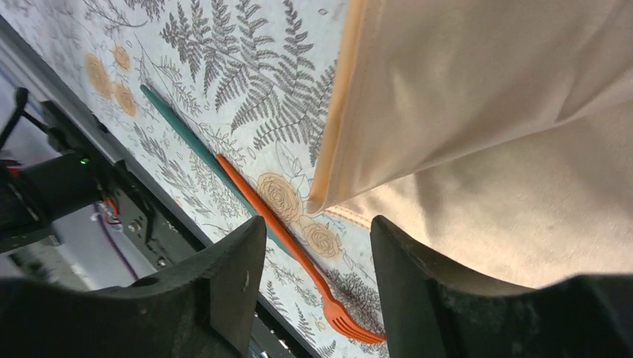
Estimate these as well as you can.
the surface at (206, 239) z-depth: 31.5 centimetres
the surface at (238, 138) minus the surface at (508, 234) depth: 7.6 centimetres
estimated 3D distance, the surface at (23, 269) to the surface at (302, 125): 236.5 centimetres
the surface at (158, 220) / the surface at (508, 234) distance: 33.5 centimetres
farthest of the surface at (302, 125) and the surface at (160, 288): The surface at (302, 125)
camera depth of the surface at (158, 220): 35.2 centimetres
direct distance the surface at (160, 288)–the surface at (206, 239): 26.0 centimetres
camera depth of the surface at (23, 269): 179.4 centimetres
